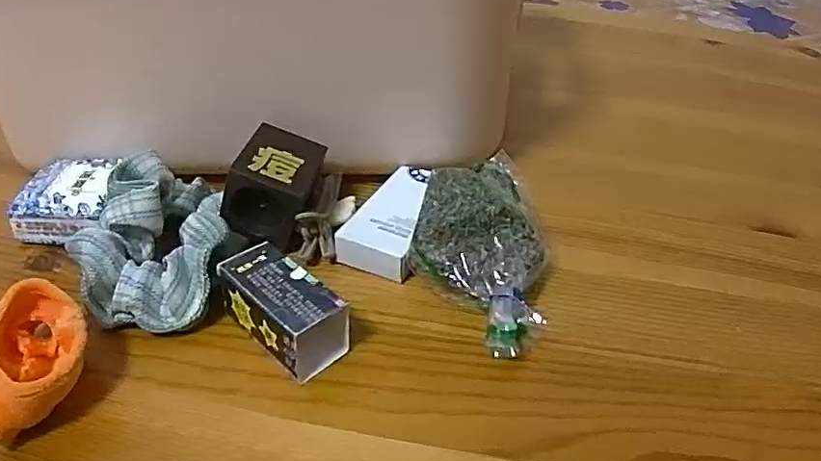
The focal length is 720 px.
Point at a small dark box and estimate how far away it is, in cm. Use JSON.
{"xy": [271, 184], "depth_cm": 27.9}
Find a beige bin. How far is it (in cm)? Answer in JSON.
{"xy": [346, 10], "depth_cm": 26.8}
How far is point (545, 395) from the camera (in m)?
0.248
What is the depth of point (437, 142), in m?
0.318
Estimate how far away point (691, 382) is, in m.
0.252
